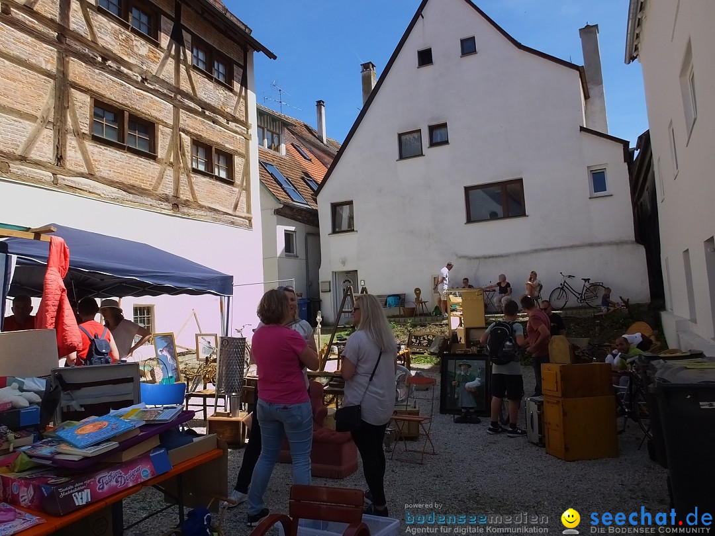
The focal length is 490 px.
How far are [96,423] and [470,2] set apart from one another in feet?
61.4

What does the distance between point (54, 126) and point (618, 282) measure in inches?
596

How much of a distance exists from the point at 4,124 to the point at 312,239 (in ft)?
44.8

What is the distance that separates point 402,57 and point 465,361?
46.1 ft

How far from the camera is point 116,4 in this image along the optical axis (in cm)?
1112

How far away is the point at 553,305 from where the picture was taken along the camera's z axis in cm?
1543

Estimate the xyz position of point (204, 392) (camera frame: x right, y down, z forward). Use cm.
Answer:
(-209, 171, 675)

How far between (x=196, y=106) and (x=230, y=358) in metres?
9.06

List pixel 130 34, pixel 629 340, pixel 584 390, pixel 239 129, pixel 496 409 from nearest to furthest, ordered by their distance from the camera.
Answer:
pixel 584 390, pixel 496 409, pixel 629 340, pixel 130 34, pixel 239 129

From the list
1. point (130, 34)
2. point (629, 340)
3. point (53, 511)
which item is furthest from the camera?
point (130, 34)

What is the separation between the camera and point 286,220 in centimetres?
2000

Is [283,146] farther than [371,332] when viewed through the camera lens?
Yes

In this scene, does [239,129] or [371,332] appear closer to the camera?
[371,332]

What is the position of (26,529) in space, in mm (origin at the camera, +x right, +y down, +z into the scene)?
(-1371, 1083, 2035)

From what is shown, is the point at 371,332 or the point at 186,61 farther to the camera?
the point at 186,61

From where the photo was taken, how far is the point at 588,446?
213 inches

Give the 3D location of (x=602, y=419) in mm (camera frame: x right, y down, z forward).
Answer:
(2735, 1691, 5500)

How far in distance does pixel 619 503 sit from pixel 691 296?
5492 millimetres

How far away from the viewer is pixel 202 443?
119 inches

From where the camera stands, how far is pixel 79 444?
2355mm

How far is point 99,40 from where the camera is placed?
10.5m

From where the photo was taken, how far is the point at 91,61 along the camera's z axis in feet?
33.9

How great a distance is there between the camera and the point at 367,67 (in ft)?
74.6
